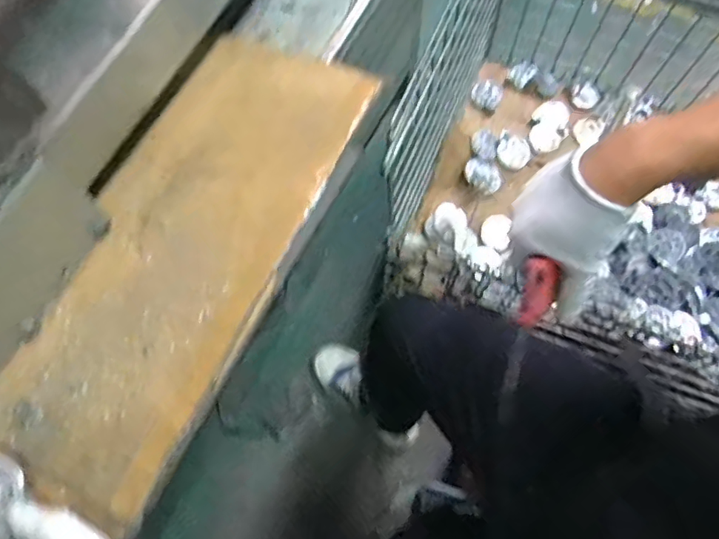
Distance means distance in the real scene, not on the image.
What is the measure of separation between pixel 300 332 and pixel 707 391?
0.761 m

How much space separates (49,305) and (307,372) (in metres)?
0.746

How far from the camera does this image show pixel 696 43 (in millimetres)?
1000

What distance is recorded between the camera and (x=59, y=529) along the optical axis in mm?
361

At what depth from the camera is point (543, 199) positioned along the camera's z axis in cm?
40.8

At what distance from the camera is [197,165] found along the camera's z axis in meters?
0.489

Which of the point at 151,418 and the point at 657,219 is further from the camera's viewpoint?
the point at 657,219

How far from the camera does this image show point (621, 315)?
2.677 ft

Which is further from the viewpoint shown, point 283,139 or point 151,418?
point 283,139

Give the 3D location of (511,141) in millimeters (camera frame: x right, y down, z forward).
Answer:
(314, -267, 1123)

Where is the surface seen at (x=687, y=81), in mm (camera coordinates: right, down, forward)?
(688, -394, 1120)

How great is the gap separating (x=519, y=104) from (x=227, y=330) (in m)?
0.980

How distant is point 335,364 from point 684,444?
2.420 feet

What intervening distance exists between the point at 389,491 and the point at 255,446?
0.289 m

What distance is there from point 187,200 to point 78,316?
12.5 centimetres

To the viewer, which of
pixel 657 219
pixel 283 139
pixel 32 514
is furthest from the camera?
pixel 657 219

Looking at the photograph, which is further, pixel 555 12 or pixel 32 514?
pixel 555 12

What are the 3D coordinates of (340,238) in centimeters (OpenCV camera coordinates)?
(-4.0, -6.5, 115.9)

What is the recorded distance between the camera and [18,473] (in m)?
0.391

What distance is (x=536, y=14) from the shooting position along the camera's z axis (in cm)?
108.6

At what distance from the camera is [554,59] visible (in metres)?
1.159

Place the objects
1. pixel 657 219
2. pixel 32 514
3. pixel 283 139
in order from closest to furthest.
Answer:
pixel 32 514 < pixel 283 139 < pixel 657 219

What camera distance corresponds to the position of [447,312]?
2.349ft
